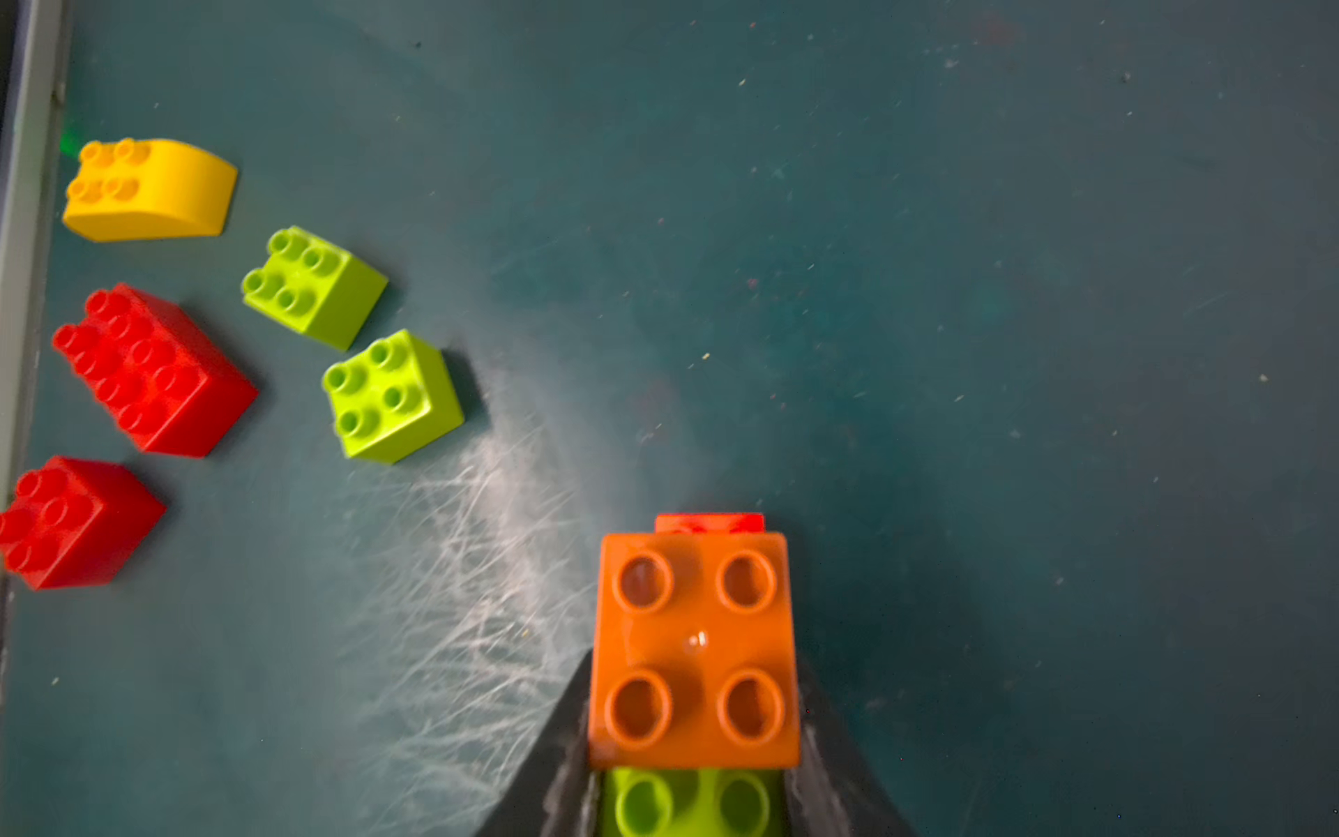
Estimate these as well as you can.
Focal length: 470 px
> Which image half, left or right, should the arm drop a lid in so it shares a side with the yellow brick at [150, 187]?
Left
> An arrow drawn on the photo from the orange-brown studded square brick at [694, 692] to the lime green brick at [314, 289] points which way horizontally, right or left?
Left
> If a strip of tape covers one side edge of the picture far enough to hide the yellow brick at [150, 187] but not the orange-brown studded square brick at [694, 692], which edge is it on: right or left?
Left
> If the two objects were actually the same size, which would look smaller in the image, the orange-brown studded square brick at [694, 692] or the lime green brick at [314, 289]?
The lime green brick
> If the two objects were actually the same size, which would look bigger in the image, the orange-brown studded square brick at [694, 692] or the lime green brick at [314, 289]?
The orange-brown studded square brick
